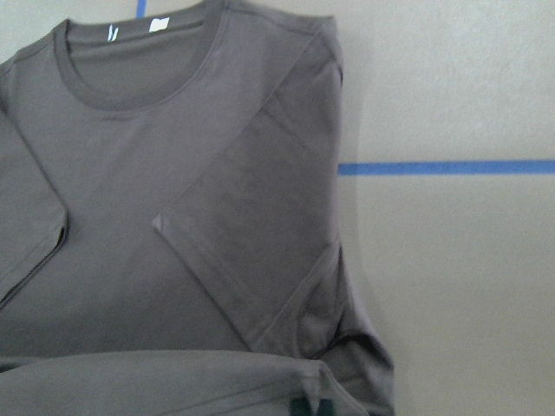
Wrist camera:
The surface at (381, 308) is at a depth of 291 millimetres.
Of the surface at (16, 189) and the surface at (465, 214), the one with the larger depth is the surface at (16, 189).
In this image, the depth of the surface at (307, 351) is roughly 276 millimetres.
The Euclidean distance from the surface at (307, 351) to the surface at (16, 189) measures 313 millimetres.
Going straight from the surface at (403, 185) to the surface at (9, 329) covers 354 millimetres.
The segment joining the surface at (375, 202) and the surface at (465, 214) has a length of 63 millimetres.
